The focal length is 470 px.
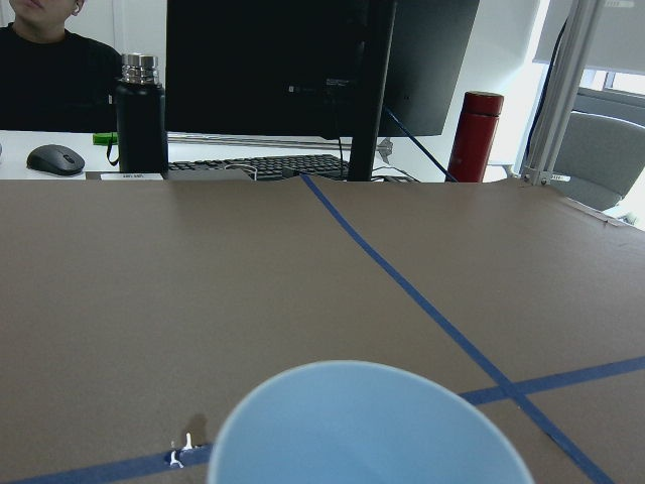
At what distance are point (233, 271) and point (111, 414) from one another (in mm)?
155

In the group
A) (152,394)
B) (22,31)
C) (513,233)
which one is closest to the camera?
(152,394)

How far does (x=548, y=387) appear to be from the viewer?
280 millimetres

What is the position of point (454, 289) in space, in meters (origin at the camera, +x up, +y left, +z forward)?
(-0.040, -0.107, 0.380)

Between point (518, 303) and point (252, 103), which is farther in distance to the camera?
point (252, 103)

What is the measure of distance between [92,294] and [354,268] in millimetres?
198

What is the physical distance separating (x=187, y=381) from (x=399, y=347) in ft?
0.431

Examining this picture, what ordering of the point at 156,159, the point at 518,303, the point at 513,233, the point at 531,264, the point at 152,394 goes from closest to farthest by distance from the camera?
the point at 152,394 → the point at 518,303 → the point at 531,264 → the point at 513,233 → the point at 156,159

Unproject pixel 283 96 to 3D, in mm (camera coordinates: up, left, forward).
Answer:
(211, 57, 680)

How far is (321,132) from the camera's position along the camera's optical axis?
2.423 feet

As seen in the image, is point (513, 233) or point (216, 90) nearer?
point (513, 233)

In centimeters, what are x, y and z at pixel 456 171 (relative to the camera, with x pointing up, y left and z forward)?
(11.7, -22.7, 79.3)

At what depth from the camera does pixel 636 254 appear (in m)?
0.506

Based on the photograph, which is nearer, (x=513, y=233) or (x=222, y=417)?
(x=222, y=417)

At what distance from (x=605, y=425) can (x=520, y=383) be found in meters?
0.047

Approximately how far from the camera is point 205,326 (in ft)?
0.960

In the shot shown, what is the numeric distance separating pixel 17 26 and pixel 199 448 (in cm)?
133.0

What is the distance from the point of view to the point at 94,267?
0.341m

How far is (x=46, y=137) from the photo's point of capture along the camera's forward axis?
1.026m

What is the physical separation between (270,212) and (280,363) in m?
0.243

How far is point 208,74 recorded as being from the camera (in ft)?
2.027

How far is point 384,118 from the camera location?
782mm

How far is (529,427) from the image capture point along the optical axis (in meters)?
0.248
